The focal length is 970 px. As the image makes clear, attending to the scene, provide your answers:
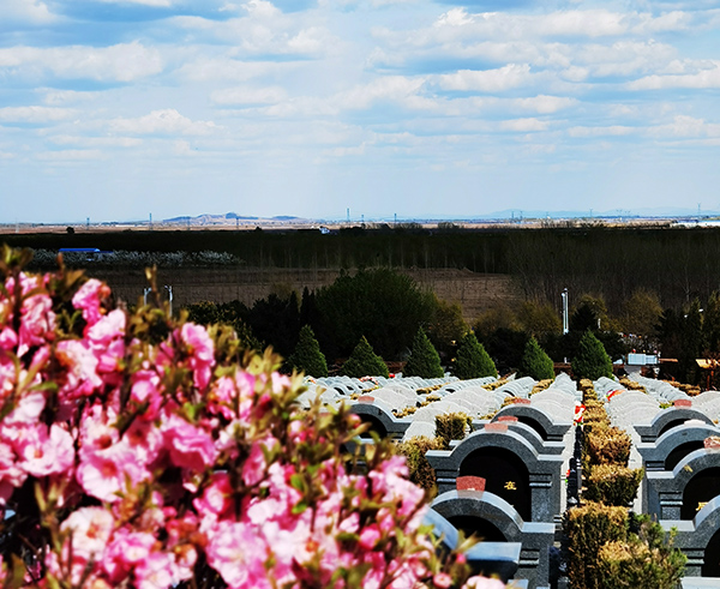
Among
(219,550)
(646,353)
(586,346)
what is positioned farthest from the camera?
(646,353)

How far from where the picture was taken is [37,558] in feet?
10.2

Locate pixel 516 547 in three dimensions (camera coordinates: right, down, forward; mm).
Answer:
(1215, 1964, 7527)

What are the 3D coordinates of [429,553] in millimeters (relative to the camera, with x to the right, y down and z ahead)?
(232, 872, 3266)

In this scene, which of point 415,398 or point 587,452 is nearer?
point 587,452

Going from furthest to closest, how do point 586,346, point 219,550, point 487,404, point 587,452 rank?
1. point 586,346
2. point 487,404
3. point 587,452
4. point 219,550

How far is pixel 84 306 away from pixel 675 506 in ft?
36.1

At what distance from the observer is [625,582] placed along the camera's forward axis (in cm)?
914

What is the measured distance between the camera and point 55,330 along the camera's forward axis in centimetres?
328

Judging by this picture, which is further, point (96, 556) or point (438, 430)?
point (438, 430)

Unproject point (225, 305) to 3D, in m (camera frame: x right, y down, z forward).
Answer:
(-6.60, 0.53, 47.41)

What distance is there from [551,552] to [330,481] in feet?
33.8

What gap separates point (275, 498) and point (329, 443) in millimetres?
319

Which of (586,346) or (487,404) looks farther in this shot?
(586,346)

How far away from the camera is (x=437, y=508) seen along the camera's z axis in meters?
10.3

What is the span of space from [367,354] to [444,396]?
16.0 metres

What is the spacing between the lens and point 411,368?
40.8 m

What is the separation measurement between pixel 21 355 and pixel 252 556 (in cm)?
108

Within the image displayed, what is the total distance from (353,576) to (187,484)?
2.14 ft

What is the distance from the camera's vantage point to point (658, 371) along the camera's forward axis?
4753cm

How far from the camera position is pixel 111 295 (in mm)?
3689

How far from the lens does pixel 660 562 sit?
9188 millimetres

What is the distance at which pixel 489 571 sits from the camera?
21.8 ft
